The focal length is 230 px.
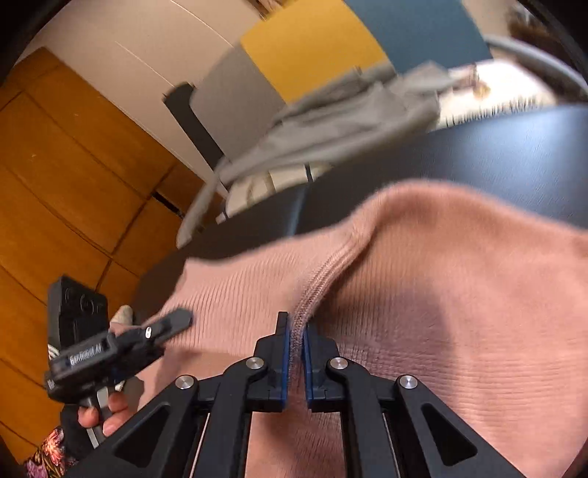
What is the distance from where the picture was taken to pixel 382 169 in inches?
8.01

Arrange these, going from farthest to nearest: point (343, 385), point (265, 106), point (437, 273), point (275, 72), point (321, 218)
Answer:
point (265, 106) → point (275, 72) → point (321, 218) → point (437, 273) → point (343, 385)

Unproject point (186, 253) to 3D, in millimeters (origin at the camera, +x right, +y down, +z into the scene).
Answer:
(-234, -9, 454)

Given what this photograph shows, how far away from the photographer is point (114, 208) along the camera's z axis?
87.3 cm

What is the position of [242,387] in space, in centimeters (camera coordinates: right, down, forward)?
(-1.6, 4.1, 6.2)

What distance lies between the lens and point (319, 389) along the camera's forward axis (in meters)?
0.066

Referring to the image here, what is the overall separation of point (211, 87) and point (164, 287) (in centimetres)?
75.8

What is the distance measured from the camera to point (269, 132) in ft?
2.040

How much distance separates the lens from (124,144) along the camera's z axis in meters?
0.929

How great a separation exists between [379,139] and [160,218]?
1.143 meters

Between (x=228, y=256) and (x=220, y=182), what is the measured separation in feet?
2.035

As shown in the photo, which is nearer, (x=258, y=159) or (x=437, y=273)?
(x=437, y=273)

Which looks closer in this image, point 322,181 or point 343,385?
point 343,385

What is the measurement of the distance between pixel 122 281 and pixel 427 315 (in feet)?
3.856

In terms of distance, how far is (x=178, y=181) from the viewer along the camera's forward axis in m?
1.209

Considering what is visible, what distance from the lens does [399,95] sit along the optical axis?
0.366 metres

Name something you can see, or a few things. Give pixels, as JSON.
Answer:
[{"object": "orange wooden floor", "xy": [66, 176]}]

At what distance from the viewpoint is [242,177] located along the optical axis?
69.8 cm
